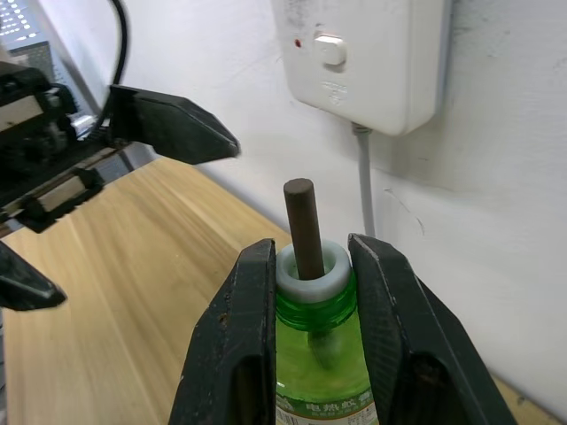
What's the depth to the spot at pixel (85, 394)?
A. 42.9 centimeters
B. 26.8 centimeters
B
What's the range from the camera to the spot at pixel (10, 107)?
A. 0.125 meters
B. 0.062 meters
A
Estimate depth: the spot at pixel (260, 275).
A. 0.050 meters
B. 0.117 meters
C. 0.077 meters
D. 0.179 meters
C
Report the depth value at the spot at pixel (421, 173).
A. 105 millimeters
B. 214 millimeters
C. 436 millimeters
B
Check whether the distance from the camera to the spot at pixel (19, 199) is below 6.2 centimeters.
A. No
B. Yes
A
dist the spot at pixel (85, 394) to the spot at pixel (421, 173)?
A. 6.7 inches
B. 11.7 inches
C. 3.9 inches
B
